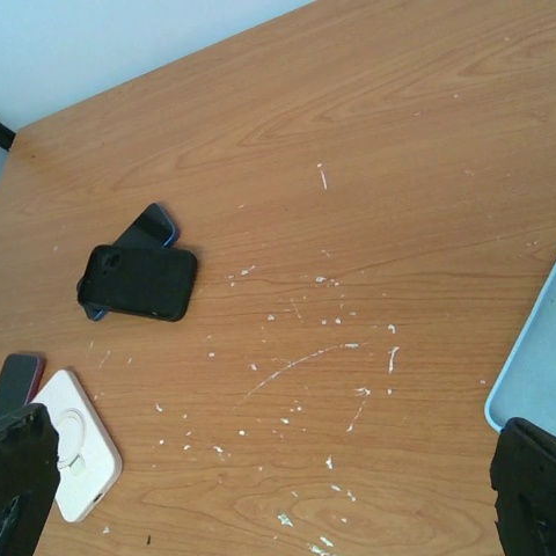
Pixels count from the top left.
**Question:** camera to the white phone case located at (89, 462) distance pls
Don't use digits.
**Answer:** Forty-three centimetres.

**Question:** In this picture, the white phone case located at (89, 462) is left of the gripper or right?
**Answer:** Left.

